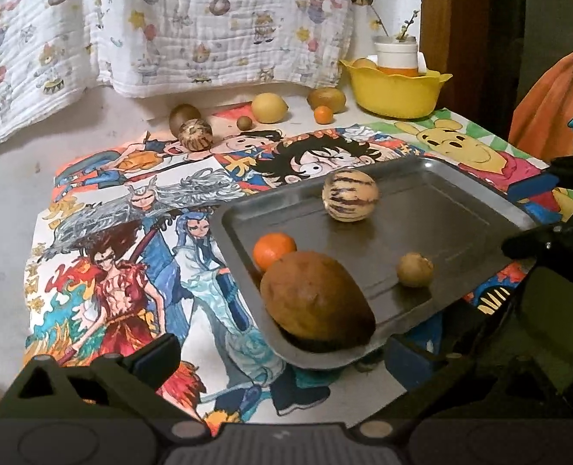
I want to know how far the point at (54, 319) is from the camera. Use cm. roughly 20.6 centimetres
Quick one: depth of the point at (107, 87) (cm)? roughly 42.4 centimetres
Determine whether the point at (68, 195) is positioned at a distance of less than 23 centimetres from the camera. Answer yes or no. no
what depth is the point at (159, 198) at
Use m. roughly 0.350 metres
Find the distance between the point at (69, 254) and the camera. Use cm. roughly 25.4 centimetres
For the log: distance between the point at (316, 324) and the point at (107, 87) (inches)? roughly 19.4 inches
